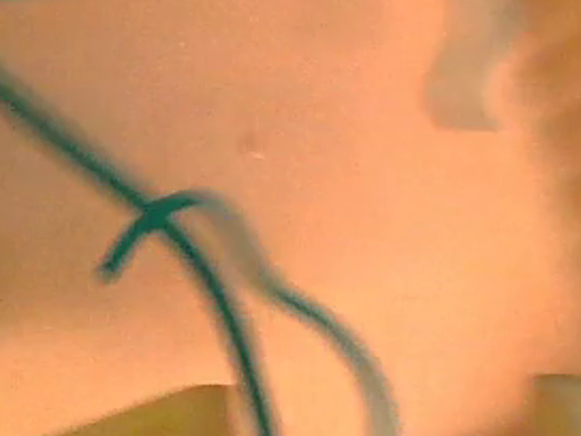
How far into the scene is the spot at x=105, y=424, counting from the camera in cm?
Answer: 8.6 centimeters
What is the Euclidean distance between the spot at x=105, y=424 and the spot at x=191, y=261 in cm?
Answer: 9.0 centimeters
Give me the direct distance from the spot at x=424, y=163 to the spot at x=24, y=114. In cm, please.
Answer: 8.6 centimeters
Would you say the spot at x=280, y=82 sits under 28 centimeters away from the camera? Yes or no?
Answer: yes
